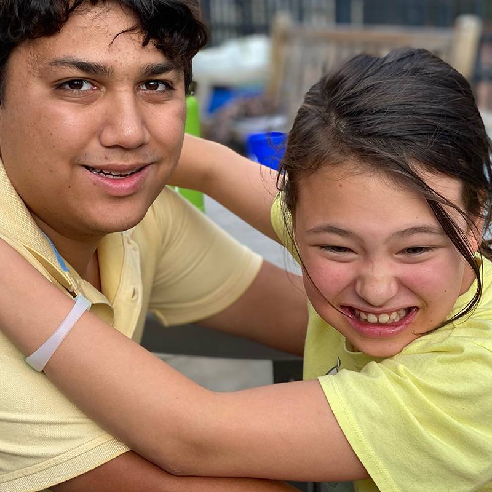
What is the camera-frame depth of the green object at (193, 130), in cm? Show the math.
Opposite edges: (191, 93), (198, 208)
True span parallel to the image plane ≈ 30.6 cm
Span in the image = √((198 − 191)² + (208 − 93)²) = 115 px
Focal length ≈ 770 px
Depth = focal length × true span ÷ span in the image = 770 × 30.6 ÷ 115 = 204.9 cm
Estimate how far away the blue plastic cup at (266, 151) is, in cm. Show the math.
Opposite edges: (246, 149), (285, 149)
True span parallel to the image plane ≈ 10.1 cm
Span in the image = 285 − 246 = 39 px
Depth = focal length × true span ÷ span in the image = 770 × 10.1 ÷ 39 = 199.4 cm
